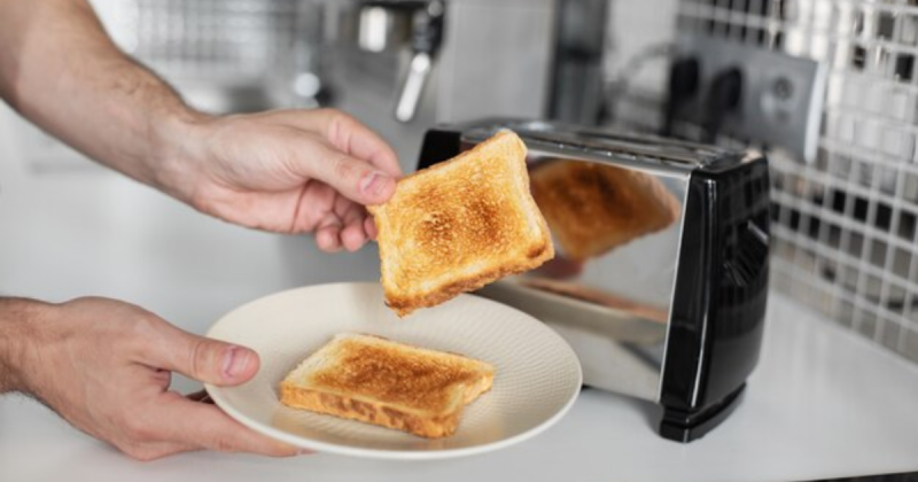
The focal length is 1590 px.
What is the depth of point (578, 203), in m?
0.955
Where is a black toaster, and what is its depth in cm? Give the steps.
Pixel: (643, 261)
Edge pixels: (536, 123), (743, 391)
Size in the image = √((743 − 536)² + (391 − 123)²) = 339 px
Real size ≈ 20.2 cm
Depth = focal length × real size / size in the image = 1590 × 20.2 / 339 = 94.7 cm
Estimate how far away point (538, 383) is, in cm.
89.3
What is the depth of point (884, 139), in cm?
112.5
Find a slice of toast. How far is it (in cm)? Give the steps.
Pixel: (388, 383)
Edge pixels: (285, 379), (487, 390)
Size in the image = √((487 − 285)² + (390 − 379)²) = 202 px
Real size ≈ 11.3 cm
Depth = focal length × real size / size in the image = 1590 × 11.3 / 202 = 88.9 cm
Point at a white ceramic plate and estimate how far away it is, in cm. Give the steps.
Pixel: (441, 328)
Edge pixels: (210, 335), (582, 380)
Size in the image = √((582 − 210)² + (380 − 335)²) = 375 px
Real size ≈ 21.8 cm
Depth = focal length × real size / size in the image = 1590 × 21.8 / 375 = 92.4 cm
